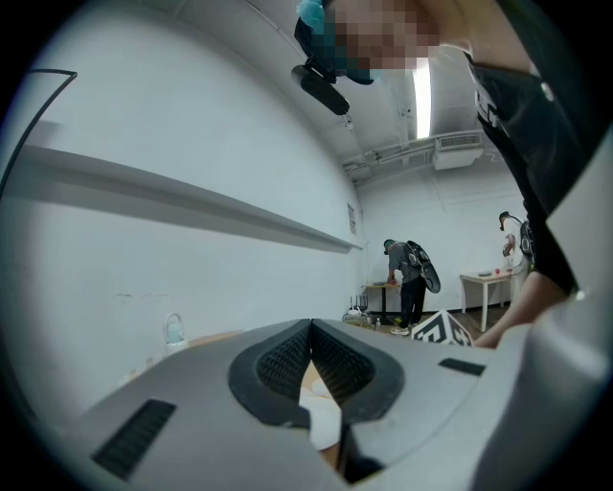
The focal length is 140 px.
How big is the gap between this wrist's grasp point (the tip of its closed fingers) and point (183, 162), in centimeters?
79.9

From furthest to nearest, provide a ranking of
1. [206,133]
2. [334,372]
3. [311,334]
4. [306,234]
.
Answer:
[306,234] > [206,133] > [311,334] > [334,372]

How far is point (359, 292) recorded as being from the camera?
2353mm

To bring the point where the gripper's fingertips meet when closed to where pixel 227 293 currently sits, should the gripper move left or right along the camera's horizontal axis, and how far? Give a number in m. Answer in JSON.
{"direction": "left", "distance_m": 0.455}

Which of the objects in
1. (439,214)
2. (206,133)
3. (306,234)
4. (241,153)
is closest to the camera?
(206,133)

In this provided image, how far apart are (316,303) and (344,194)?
5.498 feet

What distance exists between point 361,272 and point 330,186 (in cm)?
164.1

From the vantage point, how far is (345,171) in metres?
2.478

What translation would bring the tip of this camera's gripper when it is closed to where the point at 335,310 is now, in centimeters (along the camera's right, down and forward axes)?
(34.7, 72.4, 156.4)

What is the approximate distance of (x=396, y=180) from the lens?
8.038 feet

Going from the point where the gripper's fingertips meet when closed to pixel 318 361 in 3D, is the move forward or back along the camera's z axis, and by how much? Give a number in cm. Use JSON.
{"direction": "back", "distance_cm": 1.9}

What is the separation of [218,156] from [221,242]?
471 millimetres

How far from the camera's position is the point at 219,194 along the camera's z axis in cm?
63.8

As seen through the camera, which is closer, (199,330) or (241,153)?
(199,330)

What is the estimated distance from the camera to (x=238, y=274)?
0.817 meters

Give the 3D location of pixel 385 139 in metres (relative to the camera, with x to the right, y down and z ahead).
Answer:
(1.340, -1.826, 1.957)

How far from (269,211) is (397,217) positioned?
244.9cm

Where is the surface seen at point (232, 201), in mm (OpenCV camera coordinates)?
(-409, -247, 728)

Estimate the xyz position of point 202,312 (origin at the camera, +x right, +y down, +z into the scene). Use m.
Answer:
(-0.530, 0.334, 0.610)

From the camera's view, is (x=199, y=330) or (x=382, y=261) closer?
(x=199, y=330)

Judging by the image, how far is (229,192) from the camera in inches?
26.70

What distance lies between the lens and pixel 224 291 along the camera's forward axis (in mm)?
729

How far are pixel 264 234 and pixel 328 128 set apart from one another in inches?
74.70

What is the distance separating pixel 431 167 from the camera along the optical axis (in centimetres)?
205.8

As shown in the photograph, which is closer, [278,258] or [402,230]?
[278,258]

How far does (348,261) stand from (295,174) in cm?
148.2

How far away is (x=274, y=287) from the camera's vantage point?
1013 mm
